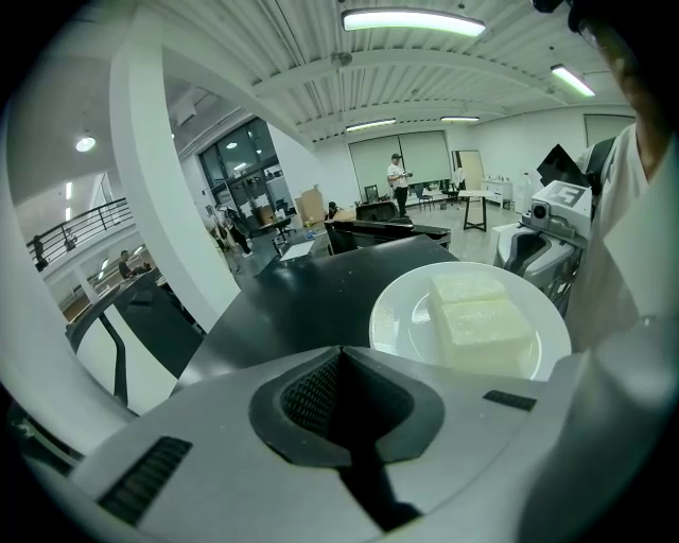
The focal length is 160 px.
Question: Tell me the distance from the viewpoint to pixel (193, 239).
Answer: Around 631 millimetres.

Question: Need the closer of pixel (210, 262) and pixel (325, 141) to the camera.
Answer: Pixel (210, 262).

Question: If you stretched a string from pixel (211, 249) straight to pixel (376, 205), how long would it be?
Answer: Around 1149 millimetres.

Question: I need to know which is nearer the camera, pixel (376, 205) or pixel (211, 249).
Answer: Pixel (211, 249).

Question: How much distance separates the camera from pixel (299, 209)?
Answer: Around 6129 millimetres.

Question: Pixel (224, 291) — depth?
Answer: Around 751 millimetres.

